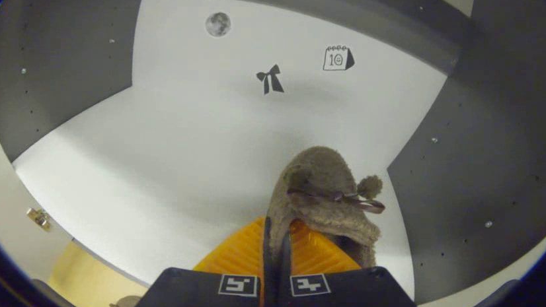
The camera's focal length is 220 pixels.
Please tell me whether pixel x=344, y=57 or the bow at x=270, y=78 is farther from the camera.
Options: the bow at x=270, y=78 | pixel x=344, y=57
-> the bow at x=270, y=78
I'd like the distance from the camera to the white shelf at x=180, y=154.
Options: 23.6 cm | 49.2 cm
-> 23.6 cm
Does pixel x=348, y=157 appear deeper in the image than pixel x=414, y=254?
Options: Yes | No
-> Yes
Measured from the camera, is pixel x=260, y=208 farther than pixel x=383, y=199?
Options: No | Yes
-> No
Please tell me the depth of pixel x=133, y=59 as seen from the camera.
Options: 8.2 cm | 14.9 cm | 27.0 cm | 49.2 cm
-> 27.0 cm
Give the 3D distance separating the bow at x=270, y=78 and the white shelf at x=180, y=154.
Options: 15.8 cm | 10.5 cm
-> 15.8 cm
